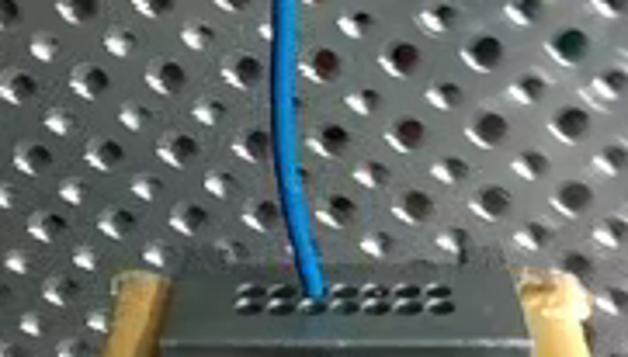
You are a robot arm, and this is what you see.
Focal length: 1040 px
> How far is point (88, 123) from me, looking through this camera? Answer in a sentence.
It's roughly 26.5 centimeters from the lens.
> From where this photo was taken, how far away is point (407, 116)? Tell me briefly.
Around 25.1 centimeters.
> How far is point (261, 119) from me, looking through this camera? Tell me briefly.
Estimated at 25.7 centimeters.
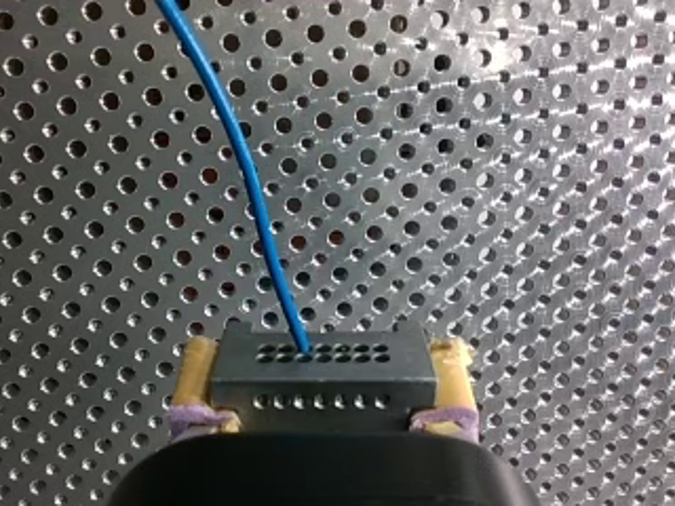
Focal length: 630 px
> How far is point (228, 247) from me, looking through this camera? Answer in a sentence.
It's roughly 31.5 centimeters from the lens.
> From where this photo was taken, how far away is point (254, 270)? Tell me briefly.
Around 31.8 centimeters.
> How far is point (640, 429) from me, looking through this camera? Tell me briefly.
Estimated at 36.7 centimeters.
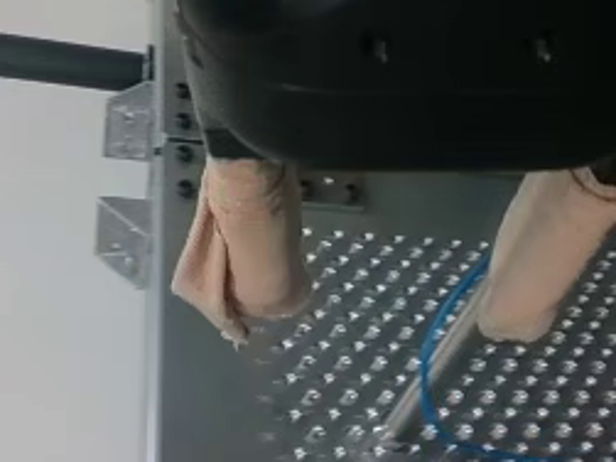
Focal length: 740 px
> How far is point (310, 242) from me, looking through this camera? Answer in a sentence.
It's roughly 44.5 centimeters from the lens.
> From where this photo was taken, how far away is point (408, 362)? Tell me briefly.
Around 40.6 centimeters.
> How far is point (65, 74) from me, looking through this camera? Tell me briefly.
Estimated at 54.9 centimeters.
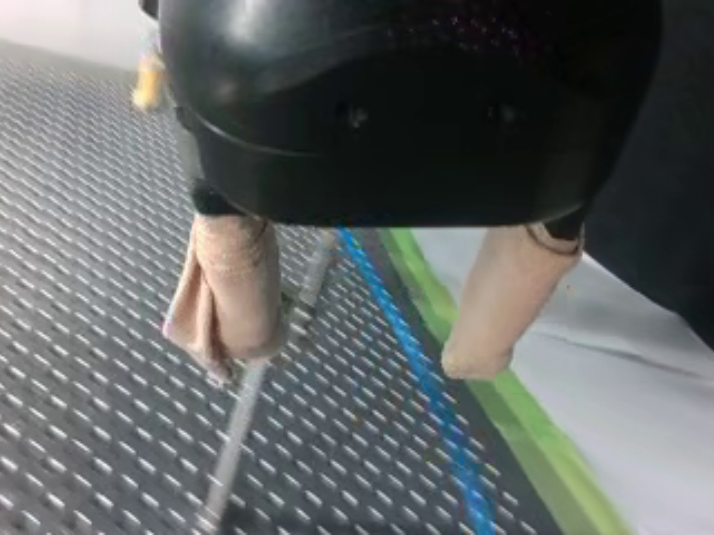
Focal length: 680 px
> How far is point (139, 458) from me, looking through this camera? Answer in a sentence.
It's roughly 32.3 centimeters from the lens.
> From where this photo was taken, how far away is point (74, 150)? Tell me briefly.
Around 58.6 centimeters.
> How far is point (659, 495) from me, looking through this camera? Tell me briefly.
Estimated at 44.1 centimeters.
